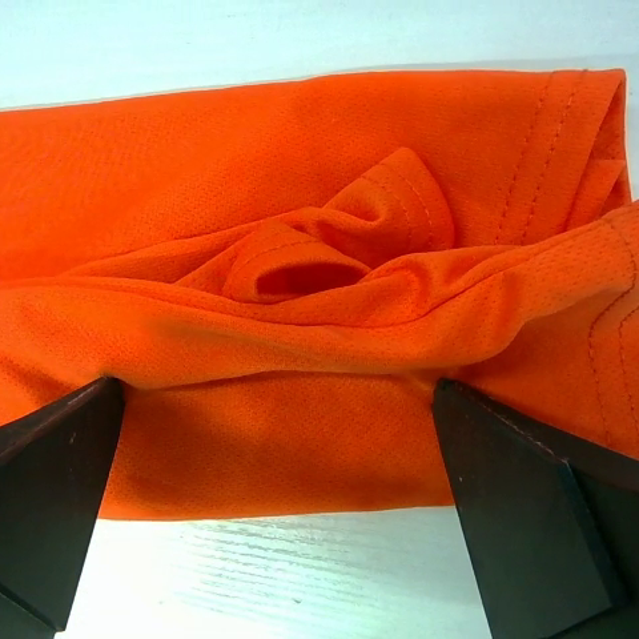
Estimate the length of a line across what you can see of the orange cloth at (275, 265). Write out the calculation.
True size ≈ 12.7 cm
Edge pixels: (266, 85), (288, 512)
Apparent size = sqrt((288 - 266)^2 + (512 - 85)^2) = 428 px
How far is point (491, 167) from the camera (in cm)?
13.8
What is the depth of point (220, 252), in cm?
15.4
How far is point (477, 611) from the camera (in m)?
0.15
